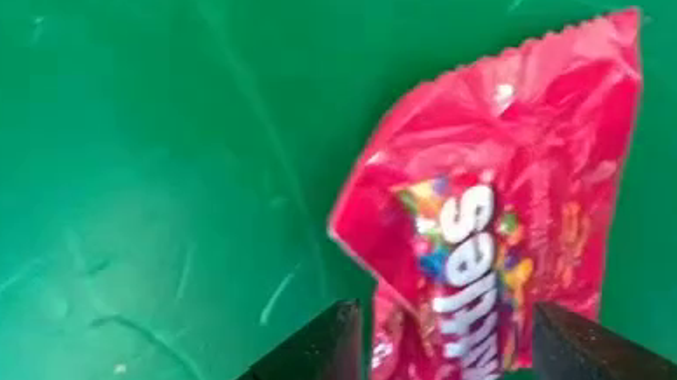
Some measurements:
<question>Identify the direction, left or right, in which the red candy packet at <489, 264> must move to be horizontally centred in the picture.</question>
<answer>left</answer>
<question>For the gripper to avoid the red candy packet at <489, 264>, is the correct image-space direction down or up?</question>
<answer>down</answer>
